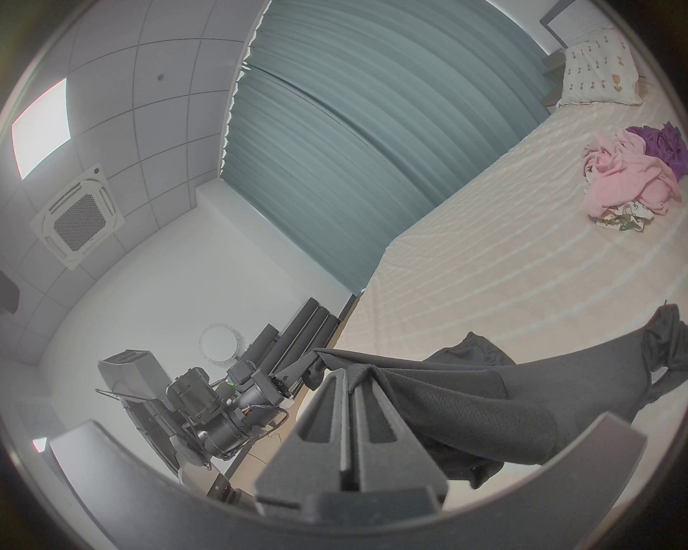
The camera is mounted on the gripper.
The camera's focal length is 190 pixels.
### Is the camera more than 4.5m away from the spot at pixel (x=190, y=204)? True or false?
False.

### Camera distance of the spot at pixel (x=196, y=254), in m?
2.17m.

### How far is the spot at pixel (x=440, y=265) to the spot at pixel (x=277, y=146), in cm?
208cm.

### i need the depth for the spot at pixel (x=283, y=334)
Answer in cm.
210cm.

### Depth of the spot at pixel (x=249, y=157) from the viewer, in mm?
1978mm.

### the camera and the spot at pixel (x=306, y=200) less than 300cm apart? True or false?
True.

